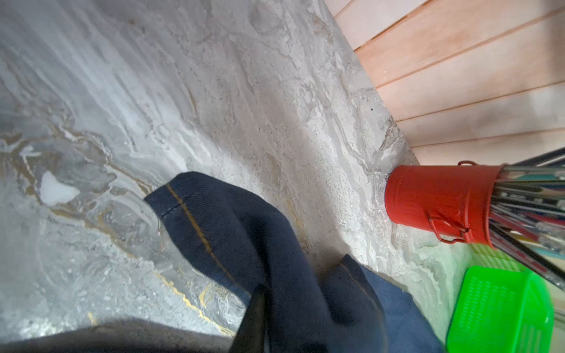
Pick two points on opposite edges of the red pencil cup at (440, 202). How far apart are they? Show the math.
Actual size ≈ 8.7 cm
Edges: (436, 236), (445, 166)
Apparent size = sqrt((445 - 436)^2 + (236 - 166)^2) = 71 px
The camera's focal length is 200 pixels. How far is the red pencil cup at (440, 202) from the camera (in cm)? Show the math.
Distance from the camera = focal length * actual size / apparent size = 200 * 8.7 / 71 = 24.5 cm
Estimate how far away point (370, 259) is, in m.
0.301
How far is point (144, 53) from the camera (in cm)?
15.6
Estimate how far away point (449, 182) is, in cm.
24.3
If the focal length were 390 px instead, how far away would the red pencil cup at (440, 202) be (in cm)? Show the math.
Distance from the camera = focal length * actual size / apparent size = 390 * 8.7 / 71 = 47.8 cm
